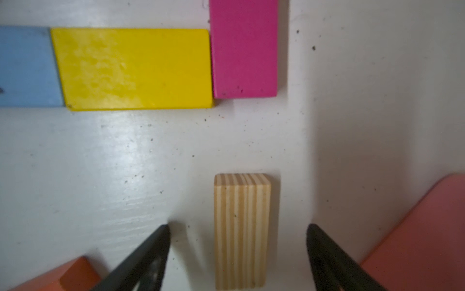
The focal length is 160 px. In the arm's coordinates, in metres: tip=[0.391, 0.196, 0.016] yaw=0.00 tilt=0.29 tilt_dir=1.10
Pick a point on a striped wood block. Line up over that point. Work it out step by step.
Striped wood block: at (241, 226)
Going straight down, the gripper lands at: (237, 235)
Offset right in the image ≈ 0.001 m
Offset up in the image ≈ 0.009 m
Image right, in the arm's axes = (cos(yaw), sin(yaw)) = (cos(0.00), sin(0.00)) = (1.000, 0.000)
Image up, in the arm's axes = (-sin(yaw), cos(yaw)) = (0.000, 1.000)
Move = offset right · image right + offset up · image up = 0.001 · (1.000, 0.000) + 0.009 · (0.000, 1.000) = (0.001, 0.009) m
Target = tip + move = (0.391, 0.196) + (0.001, 0.009) = (0.392, 0.205) m
Length of the move = √(0.001² + 0.009²) = 0.009 m
Lined up before moving (within 0.02 m)? 0.009 < 0.02, so yes
